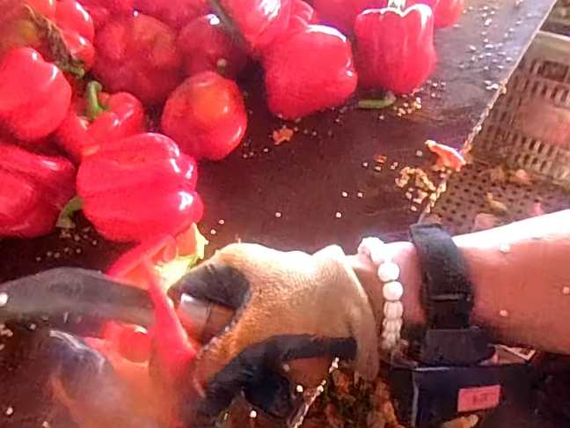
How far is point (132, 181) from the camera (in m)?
0.41
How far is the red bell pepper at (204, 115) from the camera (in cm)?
52.7
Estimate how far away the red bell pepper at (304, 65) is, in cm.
54.4
